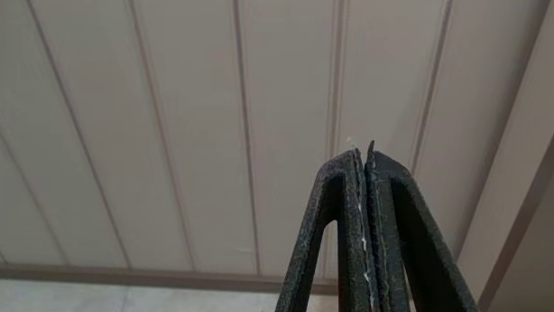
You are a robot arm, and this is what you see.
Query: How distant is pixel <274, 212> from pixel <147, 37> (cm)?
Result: Approximately 35.0 cm.
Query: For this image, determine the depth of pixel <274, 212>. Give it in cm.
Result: The depth is 94.6 cm.
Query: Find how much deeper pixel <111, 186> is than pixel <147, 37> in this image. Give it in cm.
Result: Around 20.9 cm deeper.
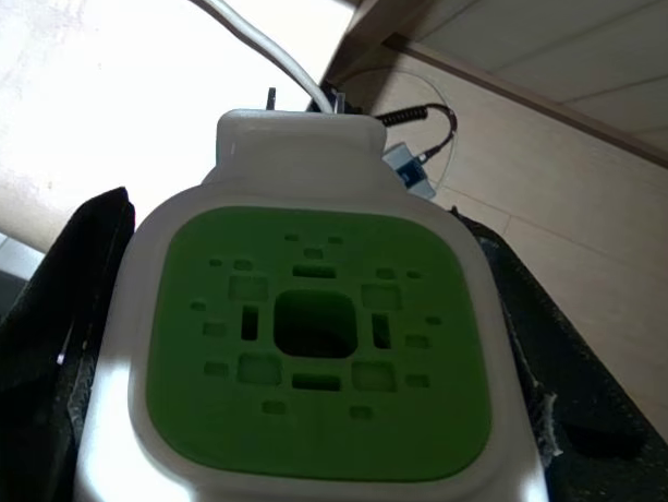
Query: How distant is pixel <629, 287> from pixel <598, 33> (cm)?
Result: Approximately 55.0 cm.
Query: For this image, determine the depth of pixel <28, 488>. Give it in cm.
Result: The depth is 6.7 cm.
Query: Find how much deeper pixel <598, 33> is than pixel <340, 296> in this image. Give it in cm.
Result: Around 75.4 cm deeper.
